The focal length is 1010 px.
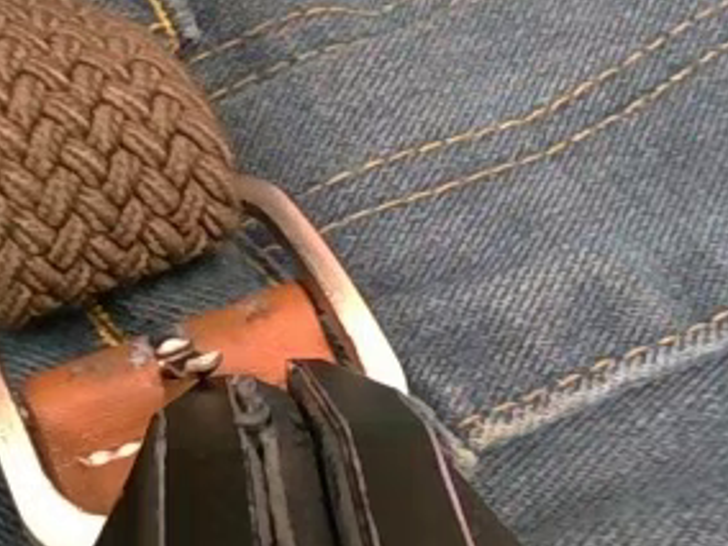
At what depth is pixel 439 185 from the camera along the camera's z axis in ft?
0.465

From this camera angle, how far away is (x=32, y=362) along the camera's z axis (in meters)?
0.115

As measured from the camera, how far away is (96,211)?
11.3 centimetres

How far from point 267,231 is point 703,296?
5.5 centimetres

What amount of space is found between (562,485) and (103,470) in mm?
53

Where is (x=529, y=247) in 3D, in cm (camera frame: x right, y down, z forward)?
(2.1, -0.3, 13.7)

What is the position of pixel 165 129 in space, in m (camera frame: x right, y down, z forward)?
(-0.023, -0.017, 0.118)

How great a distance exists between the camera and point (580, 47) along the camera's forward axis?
160mm

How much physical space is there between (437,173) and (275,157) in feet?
0.073

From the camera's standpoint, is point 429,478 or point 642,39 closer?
point 429,478

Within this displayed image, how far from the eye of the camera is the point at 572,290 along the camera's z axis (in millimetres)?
134

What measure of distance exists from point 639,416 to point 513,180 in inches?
1.47

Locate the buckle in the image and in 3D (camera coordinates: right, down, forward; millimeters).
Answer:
(157, 372), at (-22, 11, 105)

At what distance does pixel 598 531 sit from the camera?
11.7cm

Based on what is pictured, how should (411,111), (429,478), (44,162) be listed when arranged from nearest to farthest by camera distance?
(429,478)
(44,162)
(411,111)

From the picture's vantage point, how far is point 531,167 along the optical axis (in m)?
0.146

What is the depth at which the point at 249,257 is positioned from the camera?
0.422 ft

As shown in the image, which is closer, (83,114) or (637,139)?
(83,114)
